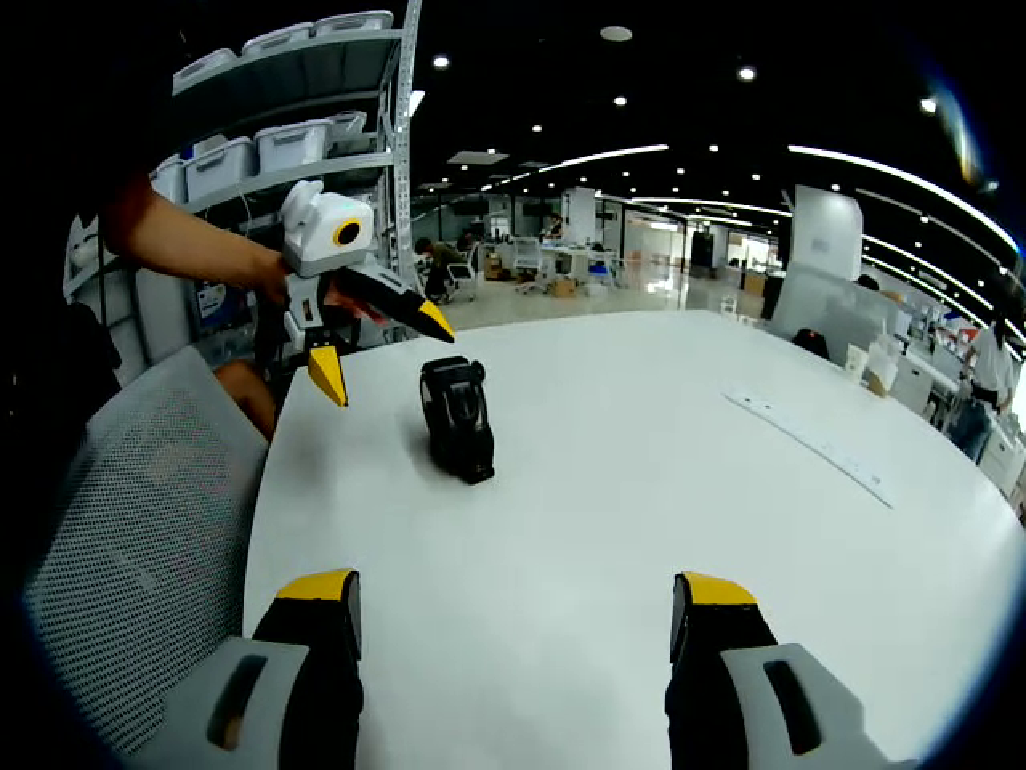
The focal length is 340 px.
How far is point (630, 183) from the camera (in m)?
4.645
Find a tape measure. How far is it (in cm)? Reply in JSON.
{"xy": [457, 416], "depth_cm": 27.5}
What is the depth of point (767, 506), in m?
0.231
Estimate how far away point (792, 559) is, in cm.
17.9
